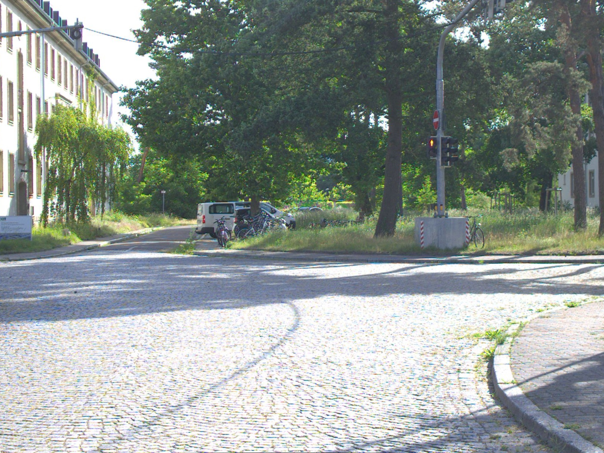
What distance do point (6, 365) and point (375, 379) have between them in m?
3.68

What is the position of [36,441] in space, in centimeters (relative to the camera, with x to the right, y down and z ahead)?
(-175, 140, 848)

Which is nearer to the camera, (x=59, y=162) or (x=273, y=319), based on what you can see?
(x=273, y=319)

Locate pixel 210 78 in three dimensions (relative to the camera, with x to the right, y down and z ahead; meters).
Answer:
(-3.93, -6.32, 55.46)

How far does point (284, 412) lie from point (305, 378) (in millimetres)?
2076

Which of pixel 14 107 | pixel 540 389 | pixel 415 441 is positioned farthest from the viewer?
pixel 14 107

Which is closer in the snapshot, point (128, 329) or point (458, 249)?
point (128, 329)

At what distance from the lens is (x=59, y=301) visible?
2102 cm

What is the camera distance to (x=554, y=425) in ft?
28.9

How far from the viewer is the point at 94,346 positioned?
14192mm

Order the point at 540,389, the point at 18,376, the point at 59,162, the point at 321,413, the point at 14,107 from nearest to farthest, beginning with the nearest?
the point at 321,413 < the point at 540,389 < the point at 18,376 < the point at 14,107 < the point at 59,162

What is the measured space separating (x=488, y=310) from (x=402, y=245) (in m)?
19.9

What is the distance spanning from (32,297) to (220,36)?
37.4m

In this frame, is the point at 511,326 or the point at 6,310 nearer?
the point at 511,326

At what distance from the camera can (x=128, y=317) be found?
17.6 metres

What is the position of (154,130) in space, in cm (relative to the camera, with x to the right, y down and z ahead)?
(-662, -429, 5794)

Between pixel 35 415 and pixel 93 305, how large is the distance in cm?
1039

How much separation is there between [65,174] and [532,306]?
50959 millimetres

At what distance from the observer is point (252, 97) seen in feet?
193

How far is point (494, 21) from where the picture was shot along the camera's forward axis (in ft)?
123

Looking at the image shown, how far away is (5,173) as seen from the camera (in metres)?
58.4

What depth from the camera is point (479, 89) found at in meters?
46.7

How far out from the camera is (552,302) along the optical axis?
2064cm
